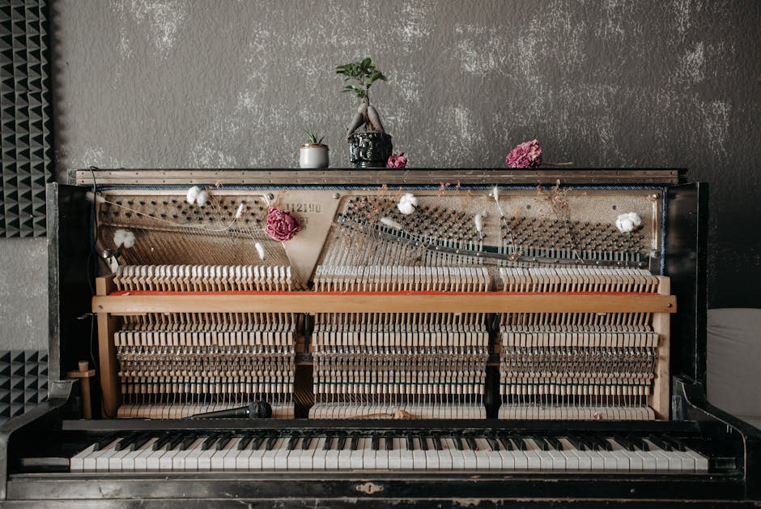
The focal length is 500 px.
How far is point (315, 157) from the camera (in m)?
2.713
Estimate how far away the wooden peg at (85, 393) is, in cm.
247.9
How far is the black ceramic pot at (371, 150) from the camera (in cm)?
269.1
